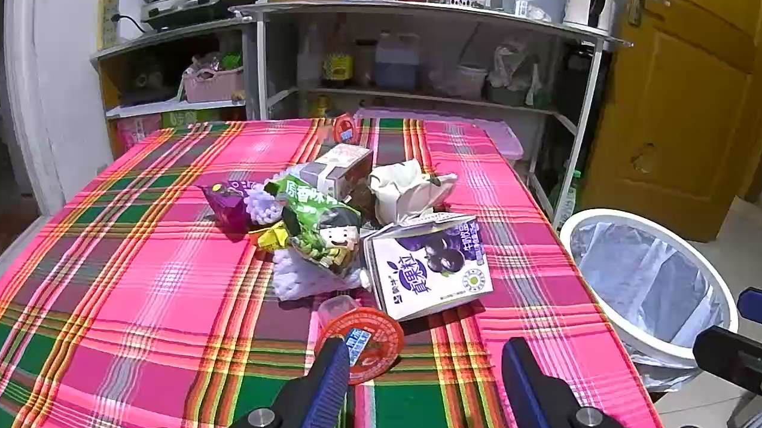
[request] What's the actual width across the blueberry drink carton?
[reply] 7.3 cm
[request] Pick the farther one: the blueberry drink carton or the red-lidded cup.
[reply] the blueberry drink carton
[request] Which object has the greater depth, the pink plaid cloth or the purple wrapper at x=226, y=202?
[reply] the purple wrapper
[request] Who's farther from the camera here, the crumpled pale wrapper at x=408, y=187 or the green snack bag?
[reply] the crumpled pale wrapper
